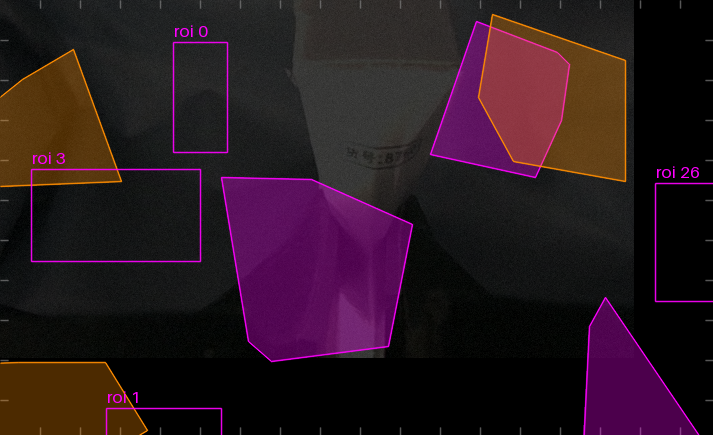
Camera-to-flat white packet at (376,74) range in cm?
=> 8.8 centimeters
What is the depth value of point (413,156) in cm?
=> 10.3 centimeters
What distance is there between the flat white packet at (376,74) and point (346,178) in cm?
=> 2.6 centimeters
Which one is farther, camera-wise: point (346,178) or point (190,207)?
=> point (190,207)
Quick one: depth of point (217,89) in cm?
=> 27.4 centimeters
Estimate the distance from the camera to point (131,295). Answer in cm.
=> 25.4 centimeters
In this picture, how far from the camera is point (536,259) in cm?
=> 25.3 centimeters
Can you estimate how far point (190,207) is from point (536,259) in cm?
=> 15.9 centimeters
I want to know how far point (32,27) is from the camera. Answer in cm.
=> 28.7 centimeters
